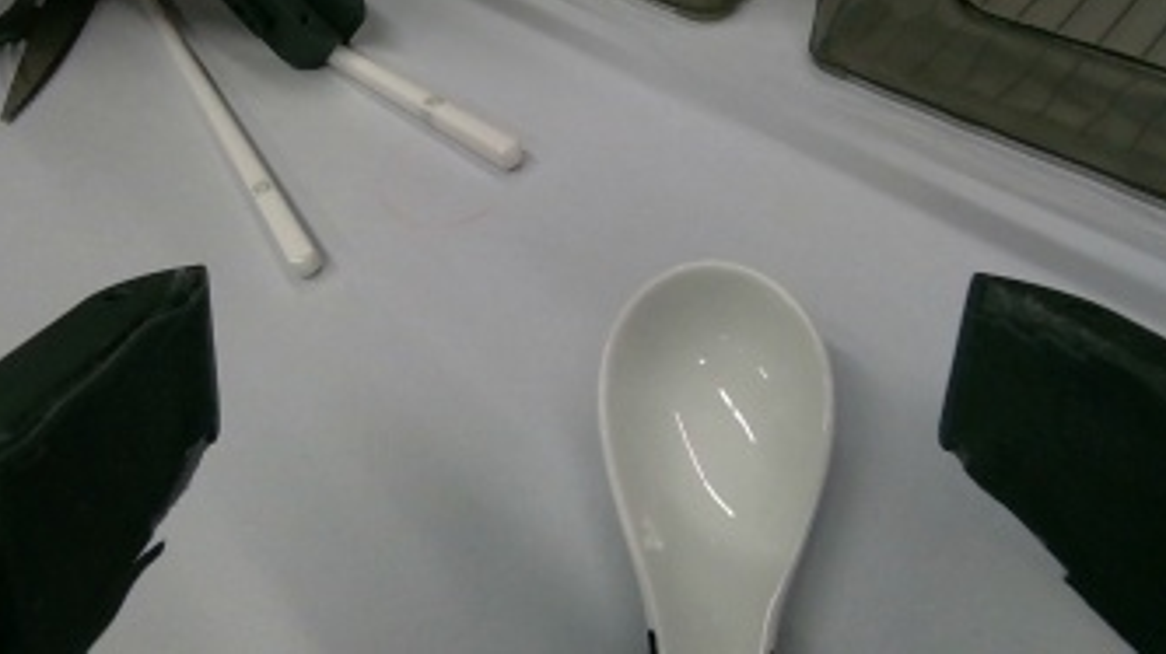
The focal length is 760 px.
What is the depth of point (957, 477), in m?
0.14
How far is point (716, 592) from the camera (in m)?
0.13
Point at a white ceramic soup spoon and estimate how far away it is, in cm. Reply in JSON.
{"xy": [719, 421], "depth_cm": 14.8}
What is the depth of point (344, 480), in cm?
15.8
